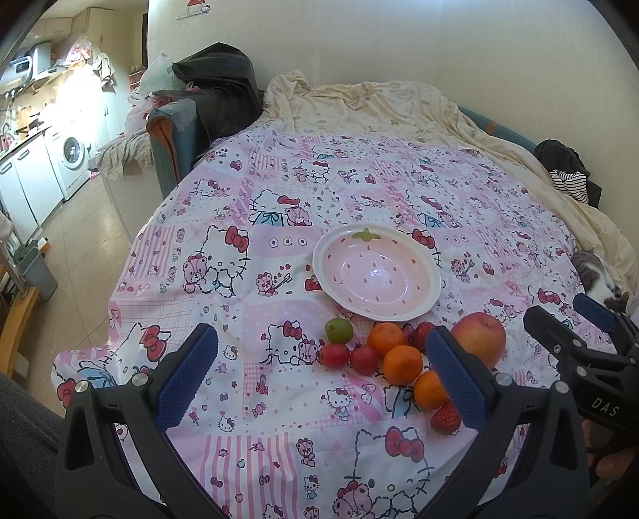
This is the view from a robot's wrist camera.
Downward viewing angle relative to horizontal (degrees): 45
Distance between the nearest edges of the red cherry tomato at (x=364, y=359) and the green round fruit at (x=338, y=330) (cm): 1.6
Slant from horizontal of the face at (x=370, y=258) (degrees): 2
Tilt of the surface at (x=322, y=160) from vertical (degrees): 90
